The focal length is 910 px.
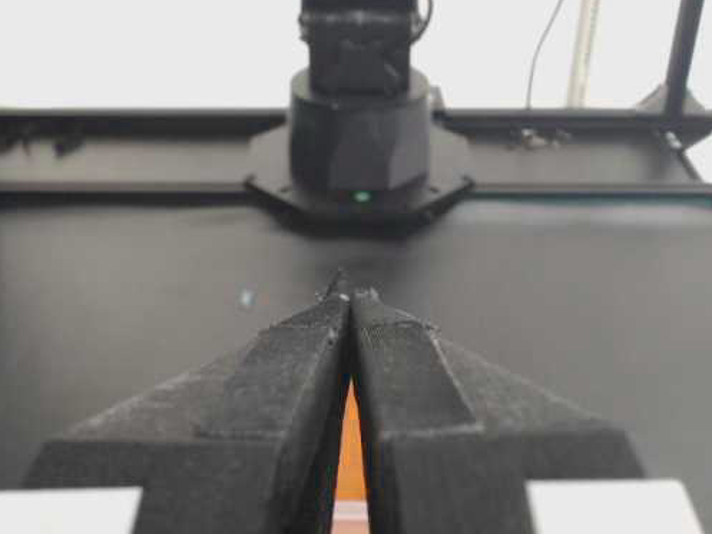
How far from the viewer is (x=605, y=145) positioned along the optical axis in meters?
0.94

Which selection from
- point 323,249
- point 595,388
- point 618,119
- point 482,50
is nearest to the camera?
point 595,388

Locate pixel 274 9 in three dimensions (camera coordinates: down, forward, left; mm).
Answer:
(-389, 1379, 123)

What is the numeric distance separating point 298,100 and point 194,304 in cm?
19.4

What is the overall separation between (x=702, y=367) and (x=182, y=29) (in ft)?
3.35

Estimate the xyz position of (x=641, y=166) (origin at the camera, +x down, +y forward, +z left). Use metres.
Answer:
(-0.098, 0.888, -0.279)

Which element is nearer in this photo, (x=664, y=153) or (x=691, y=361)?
(x=691, y=361)

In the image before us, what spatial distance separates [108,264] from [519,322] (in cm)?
32.7

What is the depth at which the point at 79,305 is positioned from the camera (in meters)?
0.68

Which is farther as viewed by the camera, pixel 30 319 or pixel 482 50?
pixel 482 50

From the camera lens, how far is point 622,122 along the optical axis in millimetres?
962

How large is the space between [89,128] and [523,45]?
28.32 inches

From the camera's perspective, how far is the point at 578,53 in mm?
1401

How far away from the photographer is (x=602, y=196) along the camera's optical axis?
826mm

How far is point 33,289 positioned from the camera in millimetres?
695

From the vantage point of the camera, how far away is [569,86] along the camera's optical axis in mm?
1430

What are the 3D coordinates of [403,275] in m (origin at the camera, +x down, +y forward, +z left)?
(0.007, 0.714, -0.037)

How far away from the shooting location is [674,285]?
704mm

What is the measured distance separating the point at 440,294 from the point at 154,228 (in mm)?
261

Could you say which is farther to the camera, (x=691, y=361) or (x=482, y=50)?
(x=482, y=50)

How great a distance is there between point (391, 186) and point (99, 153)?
32.3 centimetres

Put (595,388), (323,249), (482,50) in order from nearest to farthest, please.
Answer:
(595,388) < (323,249) < (482,50)

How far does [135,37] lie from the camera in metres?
1.40
